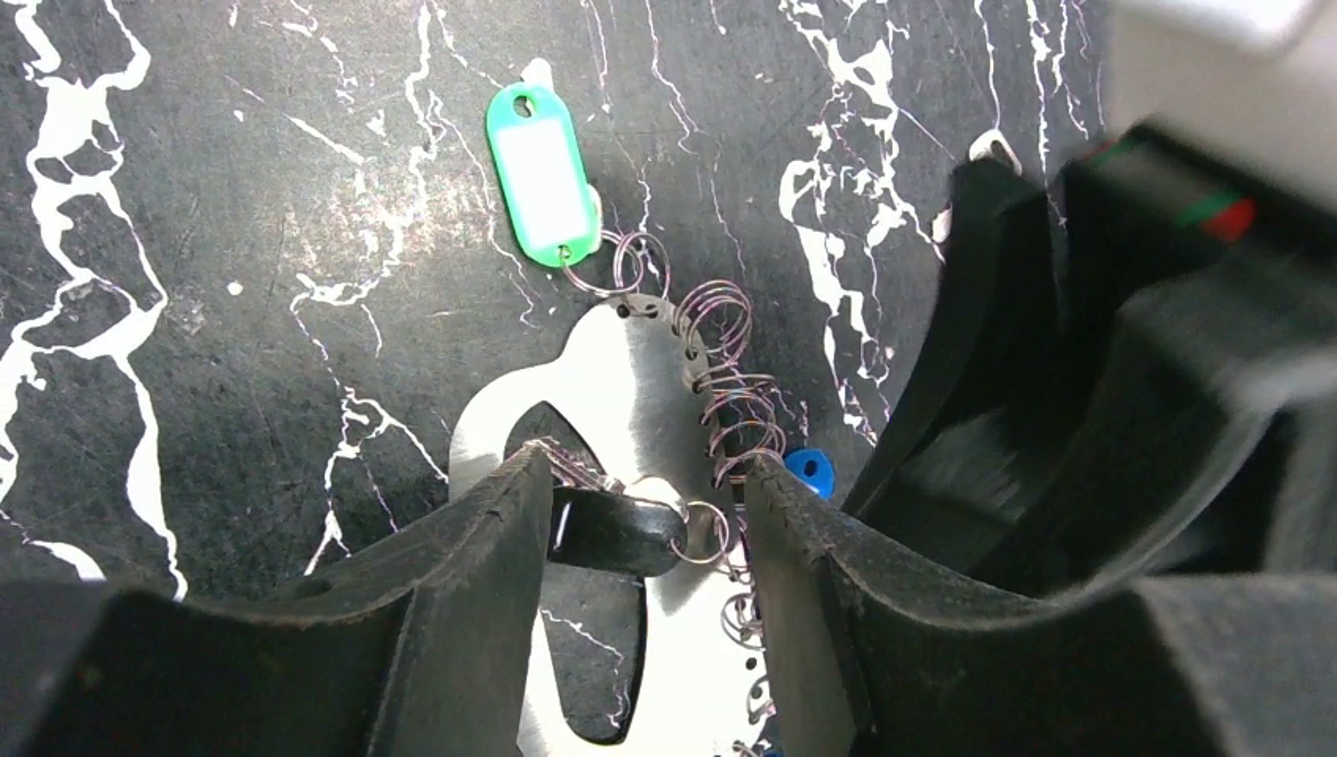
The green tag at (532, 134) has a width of 22 mm.
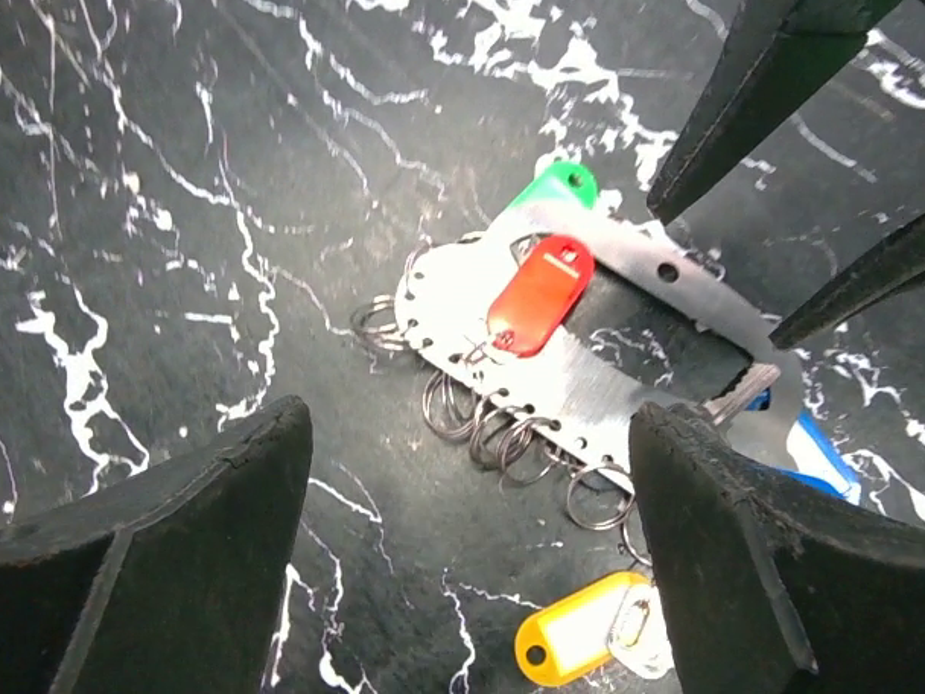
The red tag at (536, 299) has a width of 22 mm.
